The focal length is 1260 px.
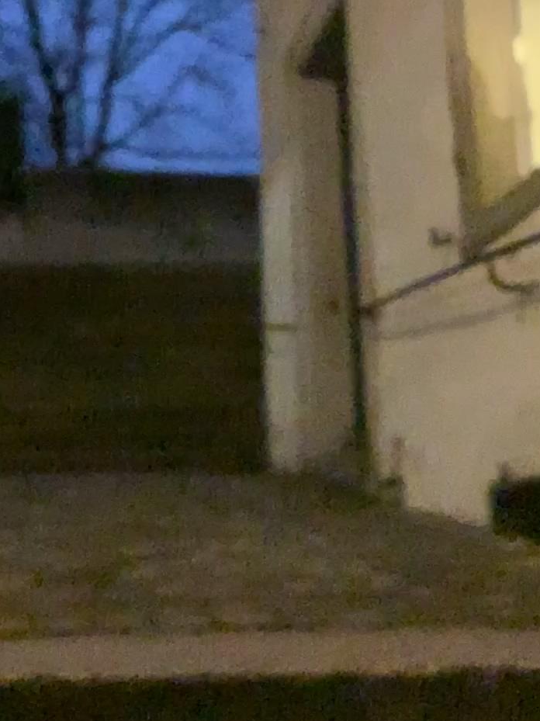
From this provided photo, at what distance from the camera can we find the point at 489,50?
4280 mm

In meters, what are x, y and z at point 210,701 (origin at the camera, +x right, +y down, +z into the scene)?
(-0.08, 0.47, 1.81)

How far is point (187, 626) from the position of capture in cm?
215

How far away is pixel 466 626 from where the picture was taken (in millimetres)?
2182

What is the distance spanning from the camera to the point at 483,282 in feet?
12.7

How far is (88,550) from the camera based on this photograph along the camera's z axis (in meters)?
3.24

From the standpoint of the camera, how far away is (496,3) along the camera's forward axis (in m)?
4.30

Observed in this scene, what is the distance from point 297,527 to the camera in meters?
3.80

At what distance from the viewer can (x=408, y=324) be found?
465 cm

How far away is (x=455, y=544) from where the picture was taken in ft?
11.2
